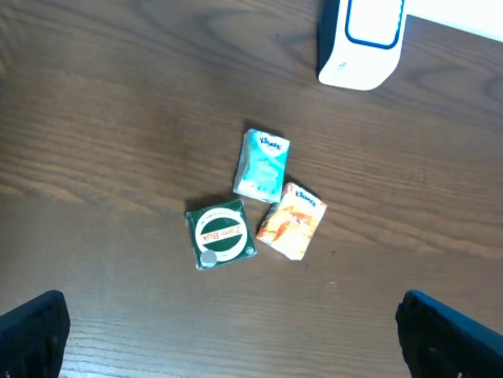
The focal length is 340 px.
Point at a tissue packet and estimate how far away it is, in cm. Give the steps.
Location: (261, 170)
Edges: (255, 198), (269, 133)
Apparent size = sqrt((269 - 255)^2 + (198 - 133)^2) = 66 px
True size: about 7.6 cm
Distance = focal length * true size / apparent size = 340 * 7.6 / 66 = 39.2 cm
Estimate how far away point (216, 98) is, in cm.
41.7
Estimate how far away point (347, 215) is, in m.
0.43
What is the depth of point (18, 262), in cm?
33.7
